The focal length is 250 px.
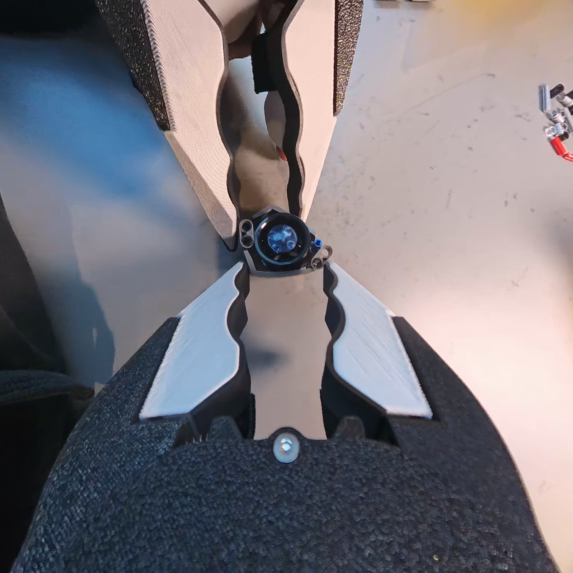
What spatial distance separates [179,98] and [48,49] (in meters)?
0.143

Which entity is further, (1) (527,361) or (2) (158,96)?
(1) (527,361)

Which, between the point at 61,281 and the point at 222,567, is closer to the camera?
the point at 222,567

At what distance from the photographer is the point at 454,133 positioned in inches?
7.97

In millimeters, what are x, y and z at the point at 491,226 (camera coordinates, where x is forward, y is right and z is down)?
(200, 168, -50)

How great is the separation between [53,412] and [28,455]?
0.060ft

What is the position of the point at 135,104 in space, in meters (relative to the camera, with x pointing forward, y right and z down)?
(0.161, -0.097, -0.117)

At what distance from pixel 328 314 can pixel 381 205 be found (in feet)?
0.387

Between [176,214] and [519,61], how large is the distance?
32.9cm

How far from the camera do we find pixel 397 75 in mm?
198

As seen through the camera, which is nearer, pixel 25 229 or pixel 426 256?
pixel 25 229

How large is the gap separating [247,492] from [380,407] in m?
0.036

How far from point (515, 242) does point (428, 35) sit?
0.189 meters

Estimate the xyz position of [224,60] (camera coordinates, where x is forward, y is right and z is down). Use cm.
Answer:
(9.4, -2.3, -8.6)

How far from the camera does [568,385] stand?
19.9 centimetres

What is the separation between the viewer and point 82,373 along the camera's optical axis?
142 mm

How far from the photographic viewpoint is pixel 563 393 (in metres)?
0.197

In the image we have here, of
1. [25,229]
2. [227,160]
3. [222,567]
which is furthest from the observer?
[25,229]

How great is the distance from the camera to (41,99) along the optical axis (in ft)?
0.497

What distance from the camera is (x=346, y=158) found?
0.184m

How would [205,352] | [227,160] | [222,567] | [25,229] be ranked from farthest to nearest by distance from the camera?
1. [25,229]
2. [227,160]
3. [205,352]
4. [222,567]

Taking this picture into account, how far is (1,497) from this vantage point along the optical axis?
105 millimetres

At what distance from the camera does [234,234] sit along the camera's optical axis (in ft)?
0.455
